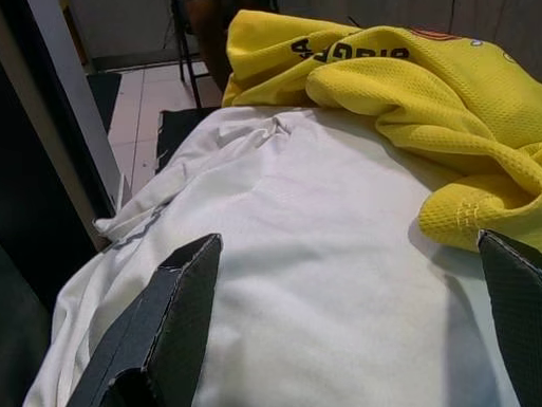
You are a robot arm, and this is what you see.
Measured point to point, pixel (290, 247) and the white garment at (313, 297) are 0.018 meters apart.
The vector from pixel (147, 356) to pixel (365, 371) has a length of 0.058 meters.
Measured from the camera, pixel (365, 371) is 0.107 meters away.
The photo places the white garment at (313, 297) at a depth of 0.122 meters.
